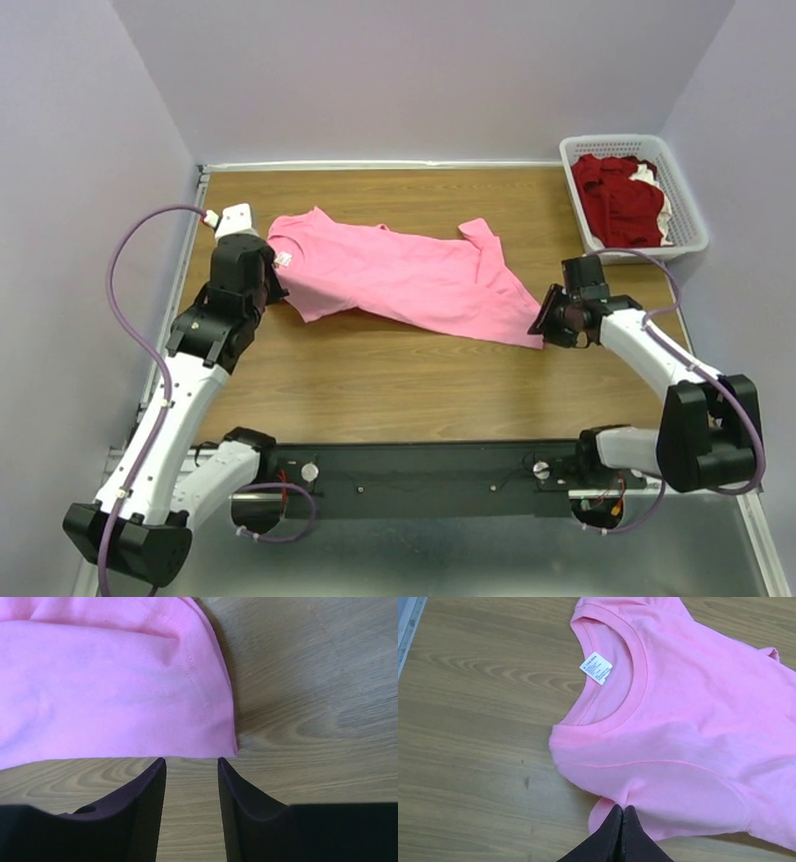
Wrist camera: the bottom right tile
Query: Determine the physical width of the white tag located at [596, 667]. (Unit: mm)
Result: 35 millimeters
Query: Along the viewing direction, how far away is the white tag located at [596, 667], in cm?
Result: 39.7 centimeters
